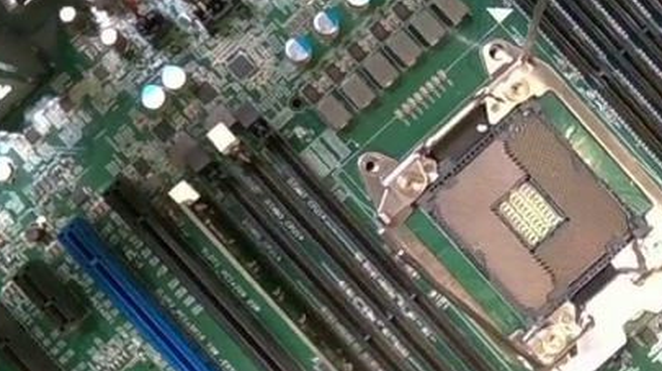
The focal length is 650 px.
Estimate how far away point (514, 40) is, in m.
0.215
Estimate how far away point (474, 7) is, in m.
0.215
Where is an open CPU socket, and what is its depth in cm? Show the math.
Pixel: (532, 206)
Edge pixels: (446, 123), (628, 329)
Span in the image = √((628 - 446)² + (329 - 123)²) = 275 px
Physical span ≈ 8.7 cm
Depth = focal length × physical span / span in the image = 650 × 8.7 / 275 = 20.6 cm
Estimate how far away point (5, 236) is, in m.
0.219
